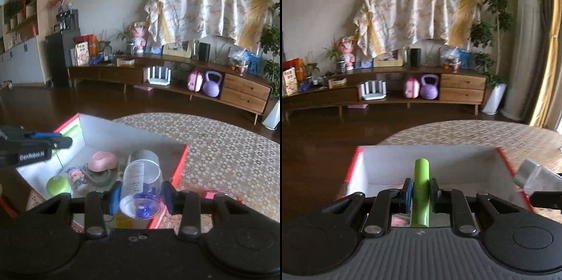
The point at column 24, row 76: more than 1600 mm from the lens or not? Yes
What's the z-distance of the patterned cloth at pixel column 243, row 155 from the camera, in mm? 409 mm
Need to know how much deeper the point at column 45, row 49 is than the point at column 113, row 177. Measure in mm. 1715 mm
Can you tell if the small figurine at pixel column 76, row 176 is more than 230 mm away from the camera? Yes
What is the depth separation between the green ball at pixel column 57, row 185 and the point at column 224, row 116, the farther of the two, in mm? 1278 mm
